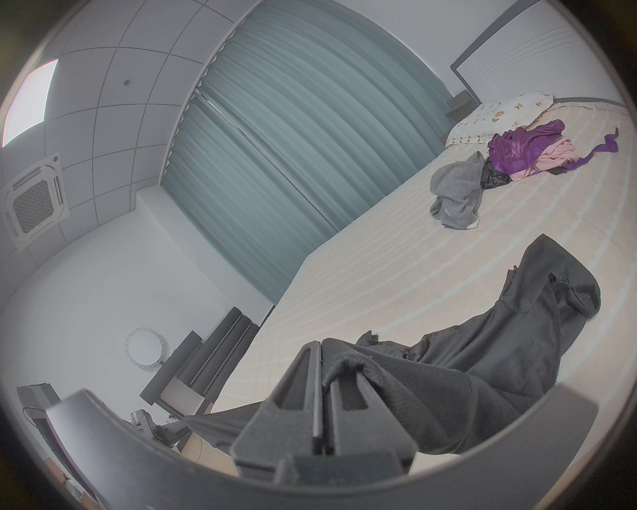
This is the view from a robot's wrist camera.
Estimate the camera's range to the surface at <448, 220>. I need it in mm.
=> About 382 mm from the camera.
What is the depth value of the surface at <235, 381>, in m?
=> I'd say 0.621 m.
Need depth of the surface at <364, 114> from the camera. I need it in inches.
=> About 46.0 in.
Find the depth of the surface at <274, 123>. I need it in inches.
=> It's about 53.8 in away.
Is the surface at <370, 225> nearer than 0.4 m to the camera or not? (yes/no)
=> no
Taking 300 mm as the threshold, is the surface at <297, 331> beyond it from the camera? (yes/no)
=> yes
